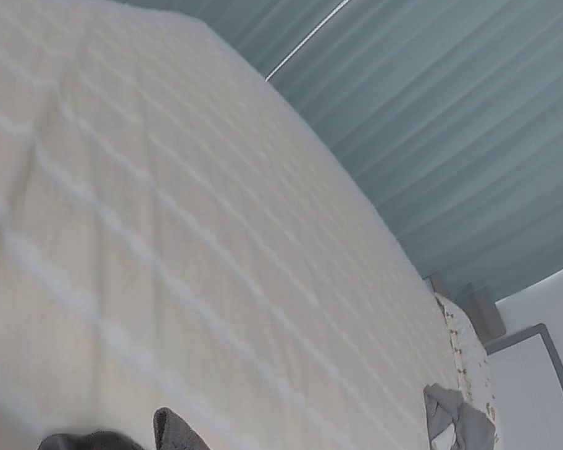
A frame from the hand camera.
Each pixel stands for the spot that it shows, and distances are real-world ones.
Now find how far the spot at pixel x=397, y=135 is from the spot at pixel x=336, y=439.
Around 1.408 m.
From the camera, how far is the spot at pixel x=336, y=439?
About 0.325 m from the camera.
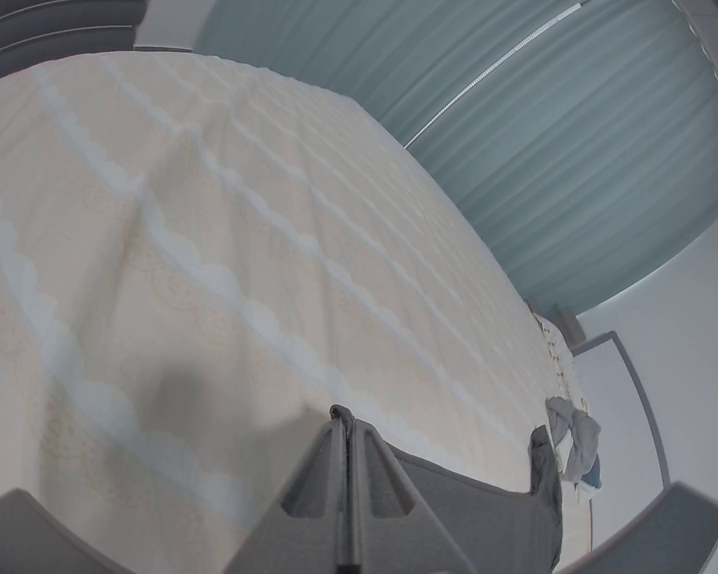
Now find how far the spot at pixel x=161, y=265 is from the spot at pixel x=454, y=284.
Around 0.379 m.
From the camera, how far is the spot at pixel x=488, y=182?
About 1.177 m from the camera.
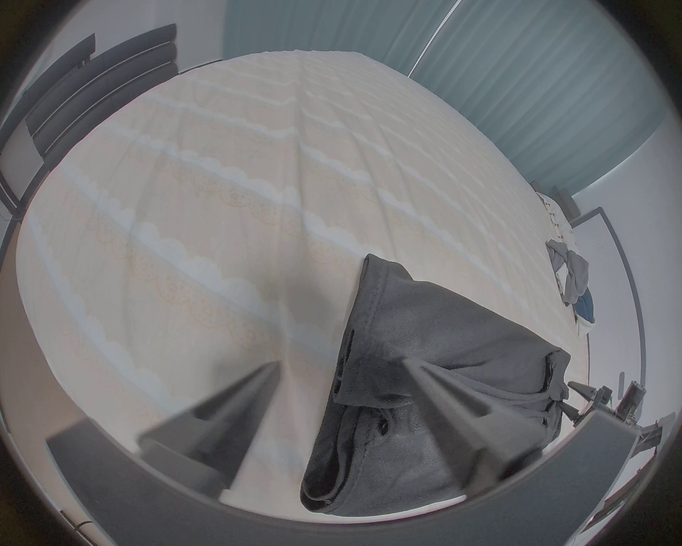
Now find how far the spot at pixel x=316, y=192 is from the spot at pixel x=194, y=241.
Around 0.103 m.
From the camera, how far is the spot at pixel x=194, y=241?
About 0.104 m from the camera.
